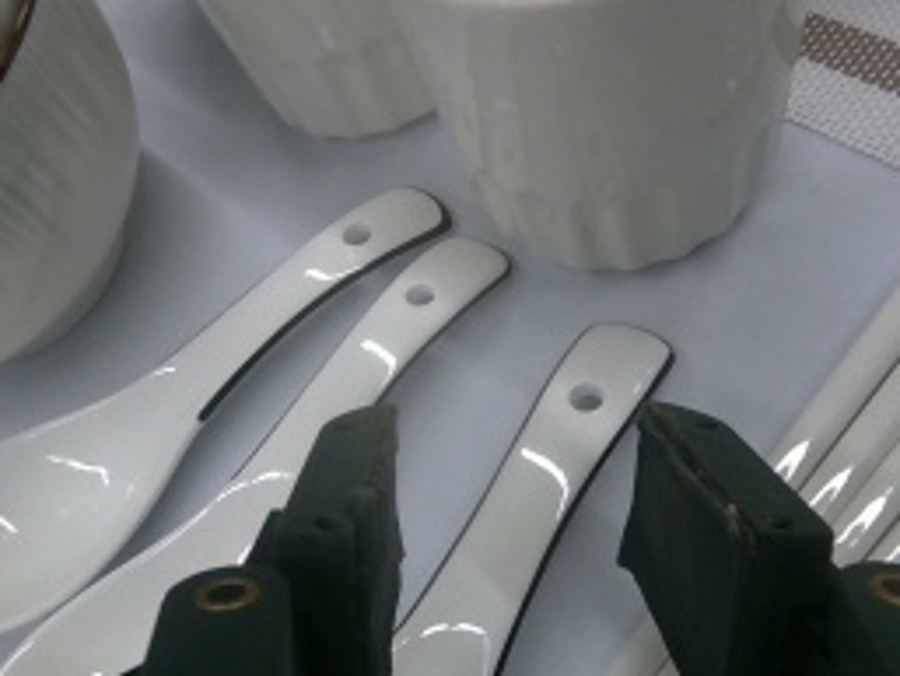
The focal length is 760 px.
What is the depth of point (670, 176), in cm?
12.1
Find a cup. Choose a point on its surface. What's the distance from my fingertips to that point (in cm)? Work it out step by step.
Where the fingertips would meet: pixel (507, 454), depth: about 11.2 cm
Cup: pixel (611, 89), depth: about 10.2 cm
Forward = object depth - fingertip depth = 10.2 - 11.2 = -1.0 cm
Right of the fingertips: about 1.3 cm
Down from the fingertips: about -5.0 cm
Distance = sqrt(forward^2 + right^2 + down^2) = sqrt((-1.0)^2 + 1.3^2 + (-5.0)^2) = 5.3 cm
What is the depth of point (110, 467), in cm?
15.4
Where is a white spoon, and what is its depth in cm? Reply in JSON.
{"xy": [12, 530], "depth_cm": 15.2}
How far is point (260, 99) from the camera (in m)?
0.197
